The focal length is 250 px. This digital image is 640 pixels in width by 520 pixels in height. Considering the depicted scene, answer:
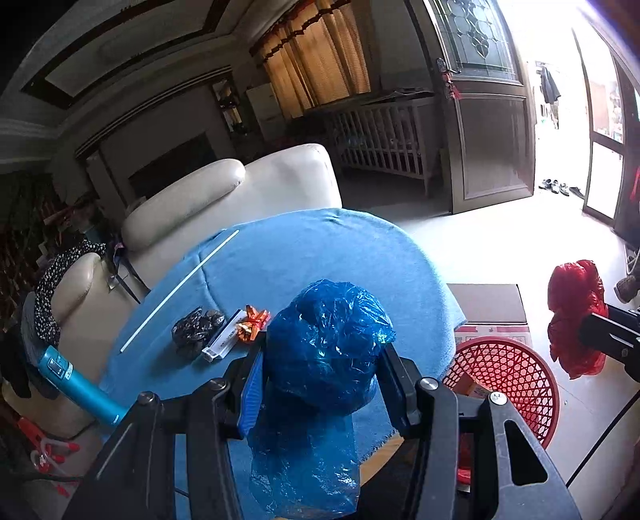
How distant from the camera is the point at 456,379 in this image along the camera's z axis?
371mm

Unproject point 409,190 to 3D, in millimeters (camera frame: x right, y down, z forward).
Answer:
(808, -762, 2038)

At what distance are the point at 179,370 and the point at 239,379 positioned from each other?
17.27 inches

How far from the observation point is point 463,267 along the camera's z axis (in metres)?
1.21

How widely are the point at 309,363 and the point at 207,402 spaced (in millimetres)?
43

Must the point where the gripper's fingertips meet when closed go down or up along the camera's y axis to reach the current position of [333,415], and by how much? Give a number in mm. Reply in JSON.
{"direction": "down", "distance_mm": 33}

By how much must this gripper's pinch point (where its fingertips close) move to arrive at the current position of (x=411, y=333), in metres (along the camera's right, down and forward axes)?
(0.137, 0.053, 0.211)

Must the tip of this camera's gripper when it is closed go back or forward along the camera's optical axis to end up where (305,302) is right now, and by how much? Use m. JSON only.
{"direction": "back", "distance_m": 0.020}

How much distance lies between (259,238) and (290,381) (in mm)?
675

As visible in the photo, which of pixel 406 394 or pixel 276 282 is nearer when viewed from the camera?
pixel 406 394

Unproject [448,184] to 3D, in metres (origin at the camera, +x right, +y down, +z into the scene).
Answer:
(0.952, -0.670, 1.558)

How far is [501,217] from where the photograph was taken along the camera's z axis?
1.42 metres

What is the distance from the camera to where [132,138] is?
276.8 centimetres

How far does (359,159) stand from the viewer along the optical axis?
2292mm

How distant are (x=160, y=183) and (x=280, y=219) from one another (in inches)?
156.84

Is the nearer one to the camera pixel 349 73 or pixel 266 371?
pixel 266 371

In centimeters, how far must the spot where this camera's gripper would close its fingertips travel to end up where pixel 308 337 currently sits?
3.3

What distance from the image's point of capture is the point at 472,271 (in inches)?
45.97

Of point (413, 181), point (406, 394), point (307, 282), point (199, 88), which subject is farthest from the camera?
point (199, 88)

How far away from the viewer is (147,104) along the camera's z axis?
2584mm

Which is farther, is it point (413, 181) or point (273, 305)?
point (413, 181)

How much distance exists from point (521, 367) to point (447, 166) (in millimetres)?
1605

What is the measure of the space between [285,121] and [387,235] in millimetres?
4369

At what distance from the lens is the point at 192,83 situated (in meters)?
2.81

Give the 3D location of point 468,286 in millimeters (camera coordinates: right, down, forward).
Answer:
(398, 32, 574)

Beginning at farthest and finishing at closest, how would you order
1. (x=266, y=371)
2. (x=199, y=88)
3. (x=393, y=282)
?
(x=199, y=88), (x=393, y=282), (x=266, y=371)

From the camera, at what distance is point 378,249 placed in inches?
20.51
